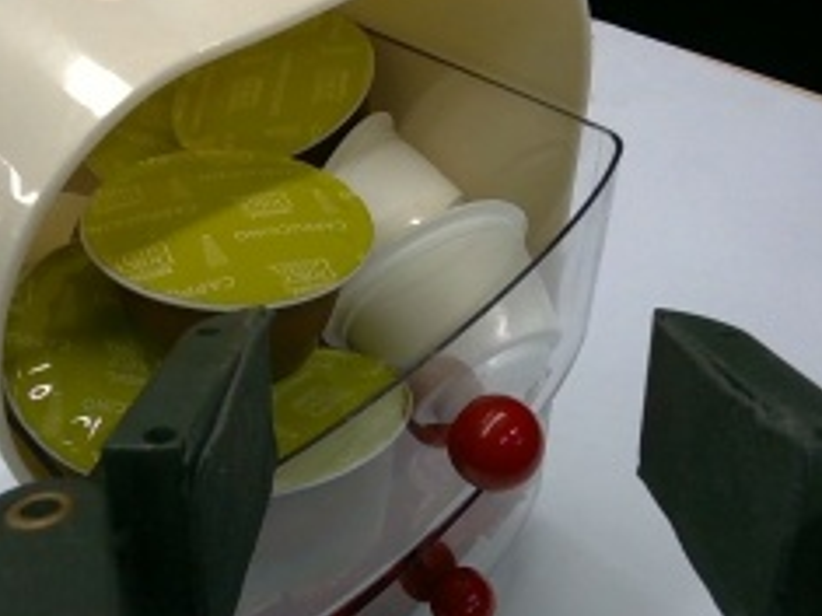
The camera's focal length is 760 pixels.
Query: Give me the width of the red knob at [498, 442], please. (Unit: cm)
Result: 1.6
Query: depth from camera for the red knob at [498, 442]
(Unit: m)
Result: 0.124
